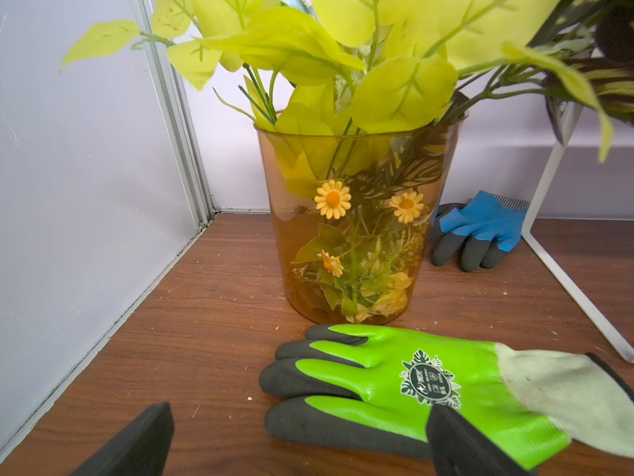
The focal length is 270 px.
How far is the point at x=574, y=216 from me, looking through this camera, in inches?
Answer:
~17.4 inches.
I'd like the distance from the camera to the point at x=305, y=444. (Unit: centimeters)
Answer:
~17.0 centimeters.
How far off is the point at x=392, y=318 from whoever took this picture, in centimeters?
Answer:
~26.3 centimeters.
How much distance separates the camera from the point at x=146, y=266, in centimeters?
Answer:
~37.4 centimeters.
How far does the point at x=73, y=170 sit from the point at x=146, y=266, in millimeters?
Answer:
~149 millimeters.
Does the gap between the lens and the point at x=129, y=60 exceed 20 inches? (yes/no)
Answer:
No.
